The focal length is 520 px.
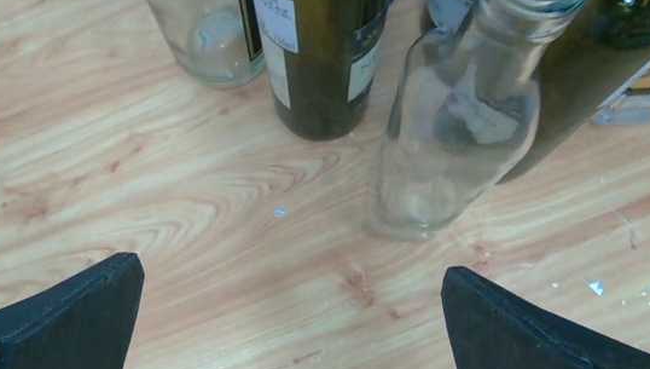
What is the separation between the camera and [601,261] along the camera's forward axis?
15.07 inches

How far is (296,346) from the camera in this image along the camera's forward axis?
1.193 feet

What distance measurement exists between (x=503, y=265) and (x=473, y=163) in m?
0.180

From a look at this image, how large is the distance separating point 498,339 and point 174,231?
1.035 feet

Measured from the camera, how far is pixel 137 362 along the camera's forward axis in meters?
0.359

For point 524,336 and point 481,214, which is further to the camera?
point 481,214

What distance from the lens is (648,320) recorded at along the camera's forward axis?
1.217 ft

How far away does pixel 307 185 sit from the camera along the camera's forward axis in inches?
15.70

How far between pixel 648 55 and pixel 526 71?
0.294 ft

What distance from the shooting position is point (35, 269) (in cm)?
37.8

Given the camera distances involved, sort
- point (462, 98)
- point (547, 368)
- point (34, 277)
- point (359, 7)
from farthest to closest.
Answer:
point (34, 277), point (359, 7), point (462, 98), point (547, 368)

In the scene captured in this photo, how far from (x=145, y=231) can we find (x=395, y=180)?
20.7cm

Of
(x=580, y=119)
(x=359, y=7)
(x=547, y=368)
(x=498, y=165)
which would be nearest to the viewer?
(x=547, y=368)

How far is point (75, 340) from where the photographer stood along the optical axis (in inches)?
4.06

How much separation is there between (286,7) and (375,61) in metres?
0.091

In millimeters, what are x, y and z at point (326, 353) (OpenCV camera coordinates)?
(1, 119, 362)

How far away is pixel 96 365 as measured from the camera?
0.114 metres

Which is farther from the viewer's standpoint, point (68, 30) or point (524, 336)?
point (68, 30)

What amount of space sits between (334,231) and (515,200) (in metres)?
0.137

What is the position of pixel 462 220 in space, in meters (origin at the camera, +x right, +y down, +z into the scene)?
(0.100, 0.027, 0.391)

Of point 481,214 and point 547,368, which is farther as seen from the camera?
point 481,214

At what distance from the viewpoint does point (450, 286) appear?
0.146 metres

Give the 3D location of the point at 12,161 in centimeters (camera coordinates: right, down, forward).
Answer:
(-25.1, -1.8, 40.3)
